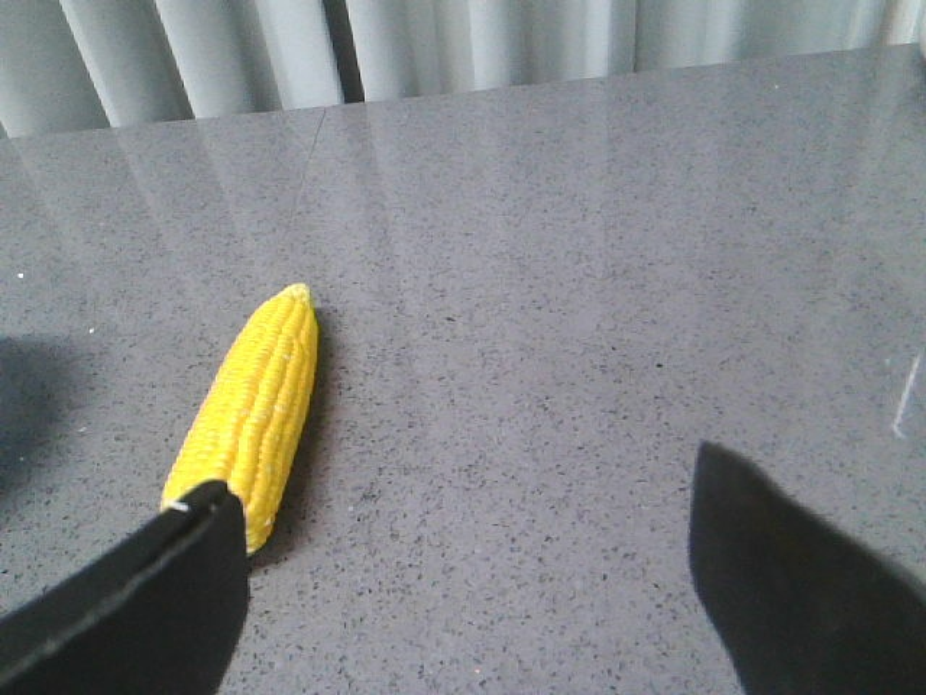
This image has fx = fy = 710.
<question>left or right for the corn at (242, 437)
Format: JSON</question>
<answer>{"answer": "left"}</answer>
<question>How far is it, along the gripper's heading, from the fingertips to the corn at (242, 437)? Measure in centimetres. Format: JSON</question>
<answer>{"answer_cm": 17.4}</answer>
